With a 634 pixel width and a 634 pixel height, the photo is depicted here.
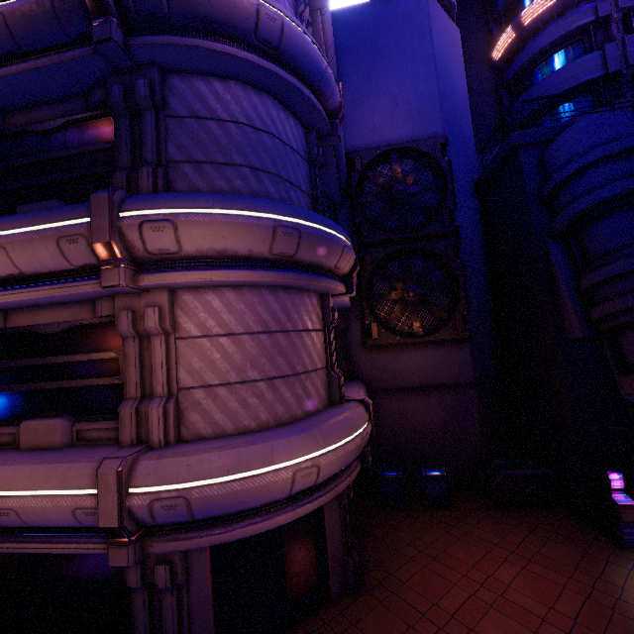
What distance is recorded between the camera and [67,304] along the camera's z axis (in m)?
6.91

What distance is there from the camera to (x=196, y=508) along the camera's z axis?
5.24 meters

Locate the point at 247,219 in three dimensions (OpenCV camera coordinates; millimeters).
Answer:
(-1307, -1826, 5934)

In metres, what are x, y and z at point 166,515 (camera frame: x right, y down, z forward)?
(-2.47, 3.27, 5.23)

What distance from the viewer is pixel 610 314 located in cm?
884

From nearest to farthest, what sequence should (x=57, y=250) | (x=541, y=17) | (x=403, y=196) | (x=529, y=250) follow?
(x=57, y=250)
(x=529, y=250)
(x=403, y=196)
(x=541, y=17)

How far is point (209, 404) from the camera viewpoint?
20.7 ft

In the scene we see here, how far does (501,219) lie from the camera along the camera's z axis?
13633 millimetres

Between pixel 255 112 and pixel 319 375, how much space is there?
6.45 metres

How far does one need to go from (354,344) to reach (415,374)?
113 inches

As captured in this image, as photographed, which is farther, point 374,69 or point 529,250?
point 374,69

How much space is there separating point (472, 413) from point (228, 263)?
38.2 ft

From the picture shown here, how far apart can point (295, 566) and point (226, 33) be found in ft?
38.8

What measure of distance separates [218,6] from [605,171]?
10938mm

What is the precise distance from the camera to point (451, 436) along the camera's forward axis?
1299 cm

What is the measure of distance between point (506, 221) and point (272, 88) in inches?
422

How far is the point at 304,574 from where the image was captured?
7.52 meters

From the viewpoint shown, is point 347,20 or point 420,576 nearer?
point 420,576

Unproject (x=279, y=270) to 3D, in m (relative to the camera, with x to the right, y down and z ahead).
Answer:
(-0.77, -0.95, 6.54)

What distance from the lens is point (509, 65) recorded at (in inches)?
785

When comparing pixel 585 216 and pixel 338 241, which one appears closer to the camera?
pixel 338 241

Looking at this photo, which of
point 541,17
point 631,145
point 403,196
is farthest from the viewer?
point 541,17

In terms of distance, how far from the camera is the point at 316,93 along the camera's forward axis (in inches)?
328
